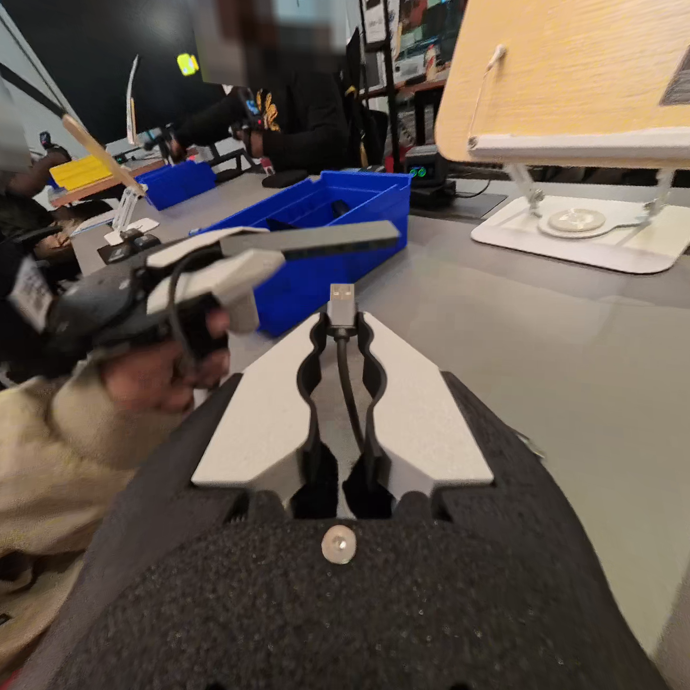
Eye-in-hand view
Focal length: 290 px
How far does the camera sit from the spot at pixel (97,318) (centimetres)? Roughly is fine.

18 centimetres

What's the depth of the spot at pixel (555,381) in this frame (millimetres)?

247 millimetres

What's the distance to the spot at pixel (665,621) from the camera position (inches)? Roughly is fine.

6 inches

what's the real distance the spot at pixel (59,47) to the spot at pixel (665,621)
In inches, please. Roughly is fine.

164 inches

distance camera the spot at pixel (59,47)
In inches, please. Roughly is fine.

92 inches

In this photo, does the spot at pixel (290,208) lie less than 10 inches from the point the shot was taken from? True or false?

false

